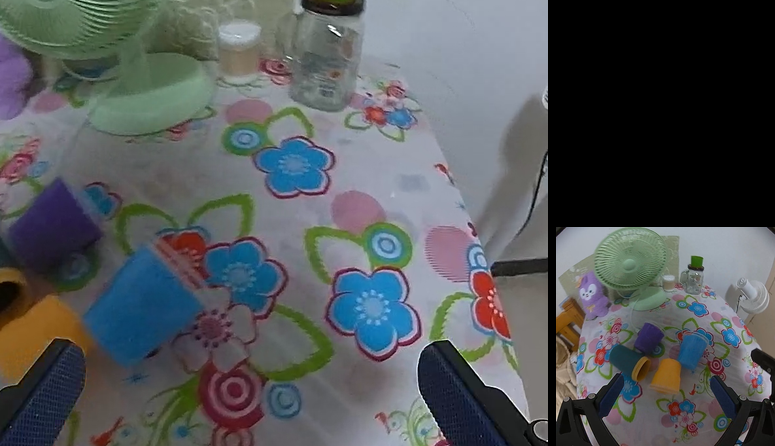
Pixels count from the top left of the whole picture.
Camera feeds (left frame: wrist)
Comparing point 160,155 and point 425,43, the more distant object is point 425,43.
The z-distance from the camera to point 215,167 is 41.7 centimetres.
The depth of point 451,7 is 50.6 centimetres.
The segment joining point 480,262 and point 451,7 has a length of 40.0 centimetres.
Point 269,247 is at a depth of 35.6 centimetres.
Measured from the camera, point 498,262 sits behind point 480,262 by 79.0 centimetres.
